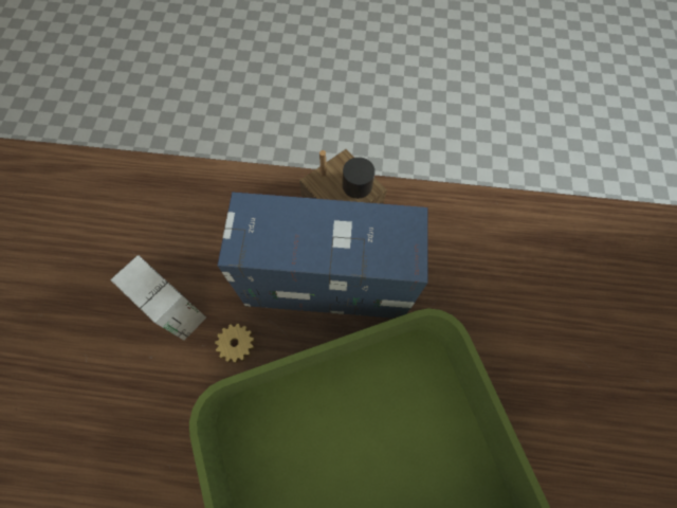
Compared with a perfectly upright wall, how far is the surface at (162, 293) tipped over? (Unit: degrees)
90°

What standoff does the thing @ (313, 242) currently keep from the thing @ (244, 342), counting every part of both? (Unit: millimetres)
24 millimeters

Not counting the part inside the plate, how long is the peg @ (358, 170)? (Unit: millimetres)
31 millimeters

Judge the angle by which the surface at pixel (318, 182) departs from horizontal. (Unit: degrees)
0°

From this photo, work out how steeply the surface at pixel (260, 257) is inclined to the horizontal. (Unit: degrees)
0°

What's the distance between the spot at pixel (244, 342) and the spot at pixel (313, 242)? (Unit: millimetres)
167 millimeters

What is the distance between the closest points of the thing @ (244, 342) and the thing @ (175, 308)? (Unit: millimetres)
27 millimeters

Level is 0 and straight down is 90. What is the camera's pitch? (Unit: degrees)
68°

